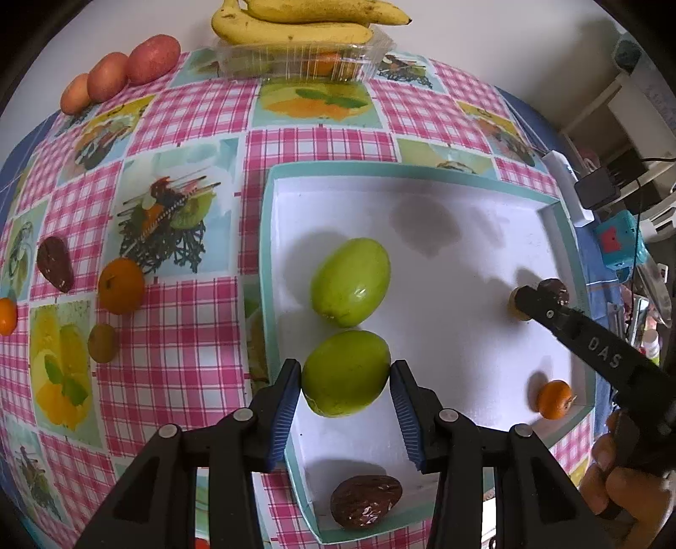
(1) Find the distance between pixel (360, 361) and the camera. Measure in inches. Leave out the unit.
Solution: 4.3
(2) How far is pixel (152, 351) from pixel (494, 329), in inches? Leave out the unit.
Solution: 9.7
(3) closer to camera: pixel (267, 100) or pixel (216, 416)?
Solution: pixel (216, 416)
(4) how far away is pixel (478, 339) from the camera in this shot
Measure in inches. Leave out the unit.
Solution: 6.8
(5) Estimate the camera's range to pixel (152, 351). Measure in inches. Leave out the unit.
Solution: 5.2
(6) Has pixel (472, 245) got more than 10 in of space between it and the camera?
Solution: no
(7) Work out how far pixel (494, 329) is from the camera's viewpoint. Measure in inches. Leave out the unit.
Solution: 6.9
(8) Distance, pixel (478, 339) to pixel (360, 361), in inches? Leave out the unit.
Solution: 4.5
